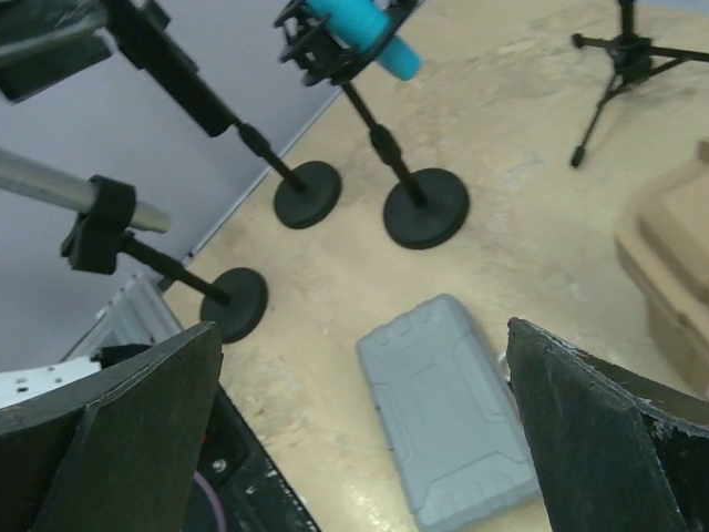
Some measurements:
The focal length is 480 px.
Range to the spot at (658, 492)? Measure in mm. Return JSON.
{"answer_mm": 72}
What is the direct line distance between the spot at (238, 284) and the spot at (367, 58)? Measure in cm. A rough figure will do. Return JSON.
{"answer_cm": 42}
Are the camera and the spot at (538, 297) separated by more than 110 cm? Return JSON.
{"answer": false}
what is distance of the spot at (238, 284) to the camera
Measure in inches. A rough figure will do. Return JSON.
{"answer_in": 26}
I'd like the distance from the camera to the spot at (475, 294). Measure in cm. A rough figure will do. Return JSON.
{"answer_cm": 51}
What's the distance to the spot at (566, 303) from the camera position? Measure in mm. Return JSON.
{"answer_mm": 464}
